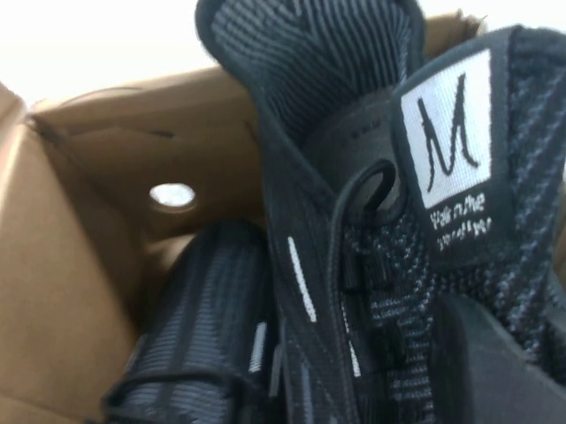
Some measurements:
From the camera's viewpoint, the closer of the spot at pixel 54,220 and the spot at pixel 19,56 is the spot at pixel 54,220.
Comparing how far the spot at pixel 56,17 and the twin sneaker near 213,319 are from the camera, the farther is the spot at pixel 56,17.
For the spot at pixel 156,405 versus the spot at pixel 100,175, closer to the camera is the spot at pixel 156,405.
From the viewpoint of this photo, the spot at pixel 211,331 is 0.24 m away.
The spot at pixel 46,155 has a depth from the camera of 0.25 m.
